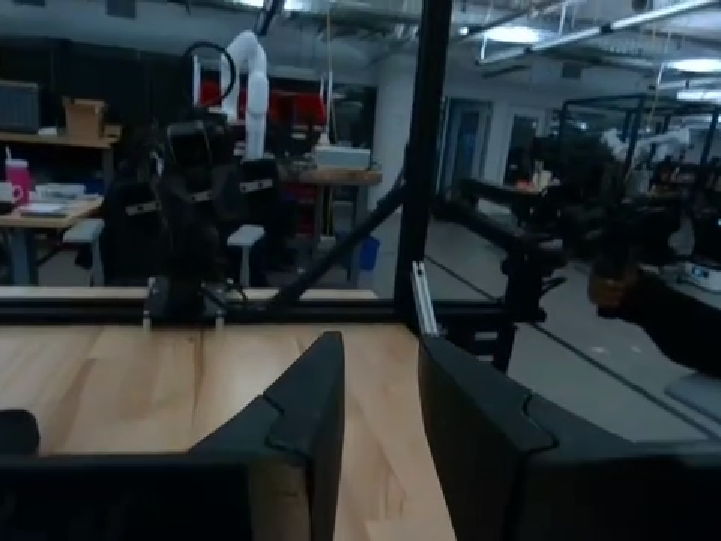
which farther the point at (63, 259) or the point at (21, 178): The point at (63, 259)
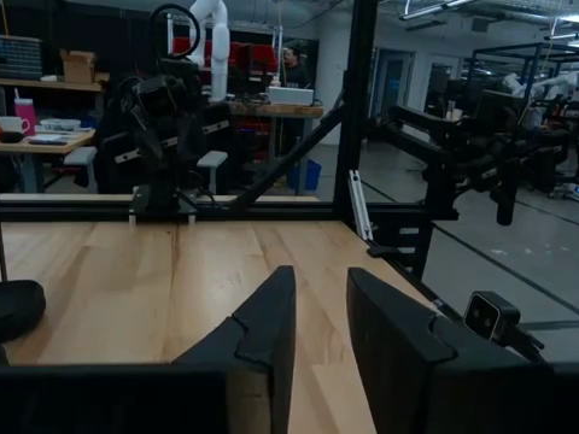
which farther the point at (214, 134) or the point at (308, 141): The point at (308, 141)
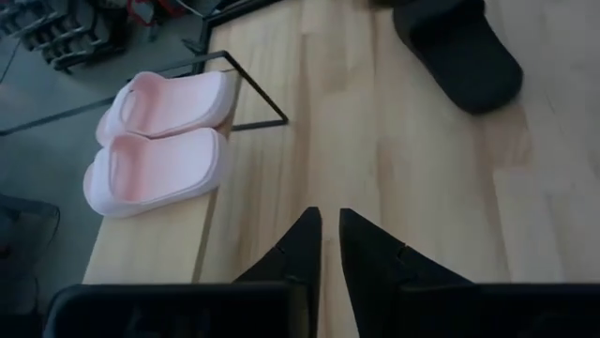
which farther the point at (64, 222) or the point at (397, 132): The point at (64, 222)
